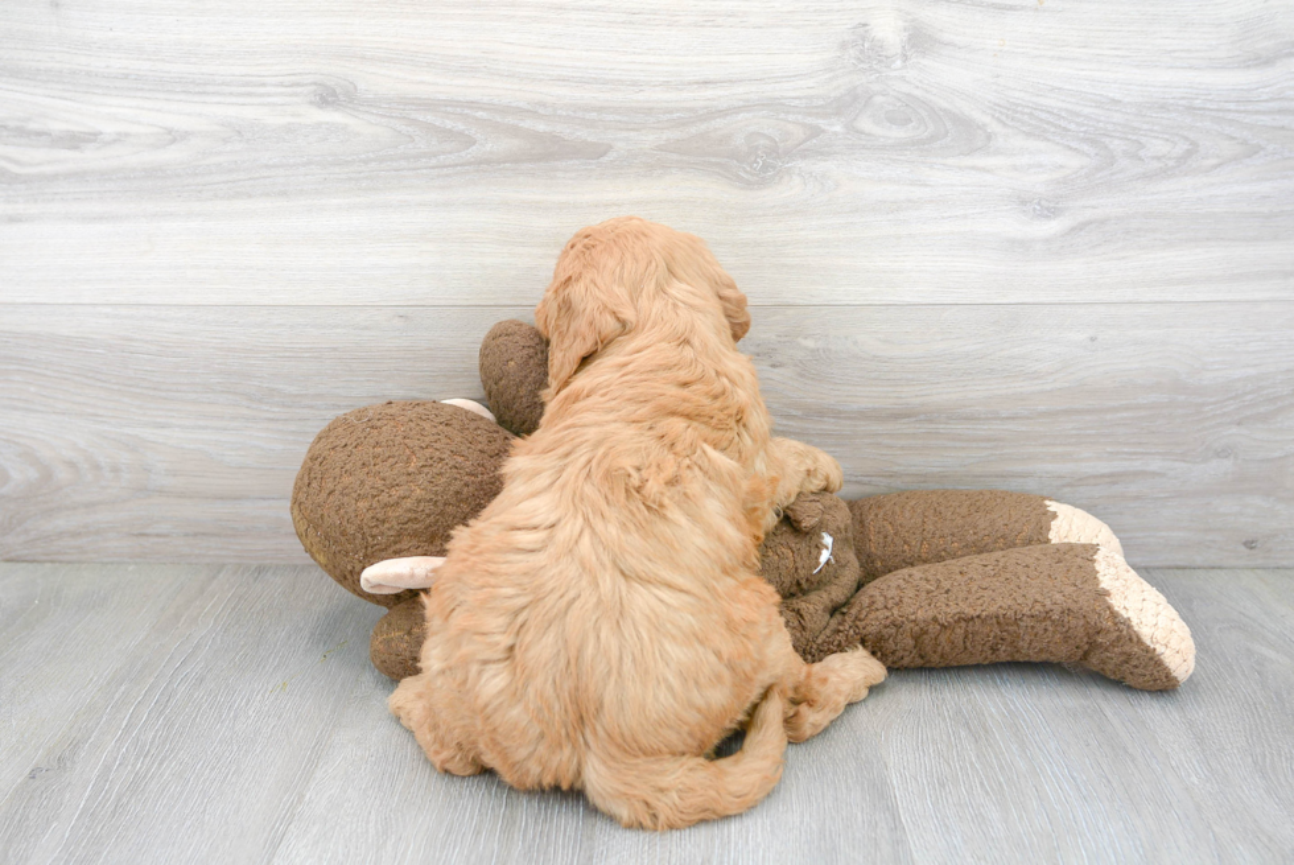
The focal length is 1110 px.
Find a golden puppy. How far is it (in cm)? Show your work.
Pixel: (629, 561)
Edges: (608, 810), (666, 229)
Size in the image = √((666 − 608)² + (810 − 229)²) = 584 px
True size ≈ 29.9 cm
Distance from the camera = focal length × true size ÷ size in the image = 1110 × 29.9 ÷ 584 = 56.8 cm
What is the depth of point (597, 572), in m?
0.541
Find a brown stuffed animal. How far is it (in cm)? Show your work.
Pixel: (814, 552)
Edges: (305, 466), (1183, 625)
Size in the image = √((1183 − 305)² + (625 − 466)²) = 892 px
True size ≈ 53.6 cm
Distance from the camera = focal length × true size ÷ size in the image = 1110 × 53.6 ÷ 892 = 66.7 cm
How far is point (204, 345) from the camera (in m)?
0.765
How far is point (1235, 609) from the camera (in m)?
0.751
